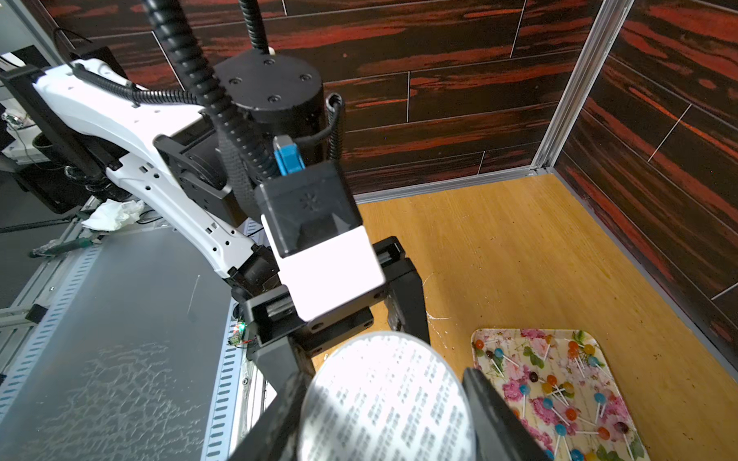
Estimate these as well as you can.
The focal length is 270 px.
Estimate depth: the tray at (x=580, y=380). Judging by eye, the tray at (x=580, y=380) is 43.2cm from the camera.
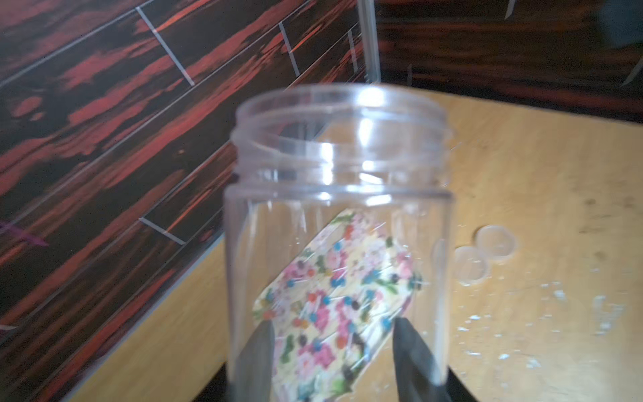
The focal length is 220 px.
Estimate depth: pixel (x=545, y=152). Judging by eye, pixel (x=545, y=152) is 44.1cm from the camera.
